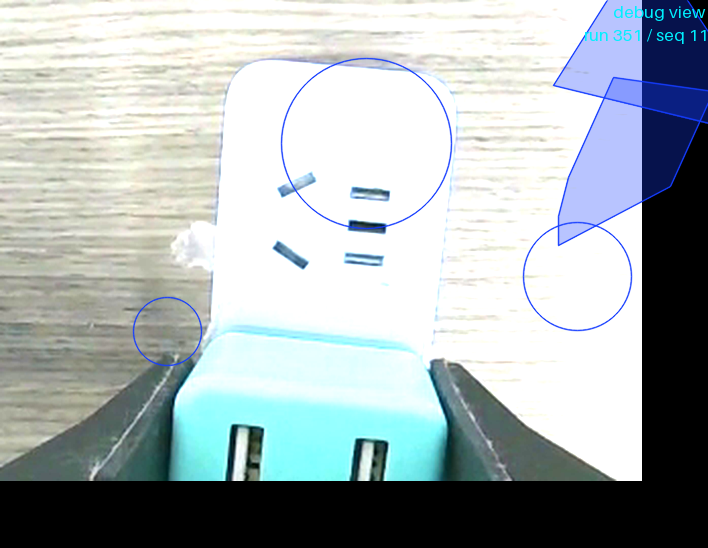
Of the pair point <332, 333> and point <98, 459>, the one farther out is point <332, 333>.
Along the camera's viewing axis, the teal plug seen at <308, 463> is 11.3 centimeters out.
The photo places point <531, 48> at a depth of 17.5 centimeters.
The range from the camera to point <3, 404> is 19.4 centimeters.
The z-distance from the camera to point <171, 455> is 11.6 centimeters.
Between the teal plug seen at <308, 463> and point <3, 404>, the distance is 11.2 centimeters.
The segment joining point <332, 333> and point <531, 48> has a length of 7.7 centimeters.
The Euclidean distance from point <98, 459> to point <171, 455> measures 2.4 centimeters.
